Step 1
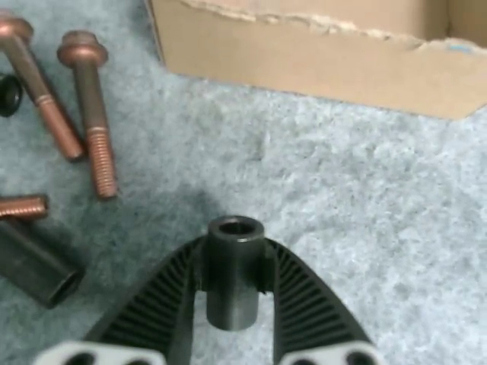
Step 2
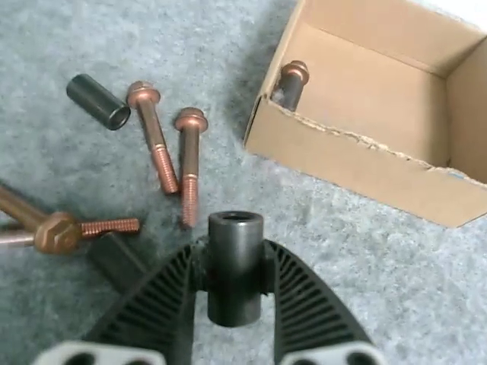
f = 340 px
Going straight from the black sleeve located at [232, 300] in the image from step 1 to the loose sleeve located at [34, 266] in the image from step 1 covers 0.071 meters.
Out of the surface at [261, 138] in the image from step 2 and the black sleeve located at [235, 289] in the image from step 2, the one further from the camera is the surface at [261, 138] in the image from step 2.
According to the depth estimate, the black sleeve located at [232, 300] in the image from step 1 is 0.112 meters from the camera.
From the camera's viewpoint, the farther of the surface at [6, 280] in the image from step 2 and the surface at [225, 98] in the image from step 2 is the surface at [225, 98] in the image from step 2.
